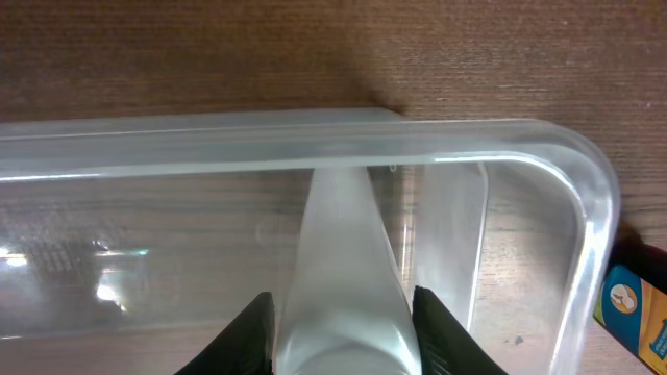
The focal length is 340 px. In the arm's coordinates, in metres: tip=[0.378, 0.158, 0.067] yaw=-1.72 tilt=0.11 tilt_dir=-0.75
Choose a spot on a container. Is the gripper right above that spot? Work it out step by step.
Container: pixel (151, 202)
Going straight down, the gripper lands at: (321, 205)
Gap right in the picture ≈ -0.081 m
Gap up in the picture ≈ 0.003 m
Picture right, in the arm's axes = (cos(yaw), sin(yaw)) = (cos(-1.72), sin(-1.72)) = (-0.149, -0.989)
Picture up, in the arm's axes = (-sin(yaw), cos(yaw)) = (0.989, -0.149)
Move = gap right × picture right + gap up × picture up = -0.081 × (-0.149, -0.989) + 0.003 × (0.989, -0.149) = (0.015, 0.080) m
Target = tip + move = (0.378, 0.158) + (0.015, 0.080) = (0.393, 0.238) m
Distance to move = √(0.015² + 0.080²) = 0.081 m
Lined up (within 0.02 m)? 0.081 ≥ 0.02, so no
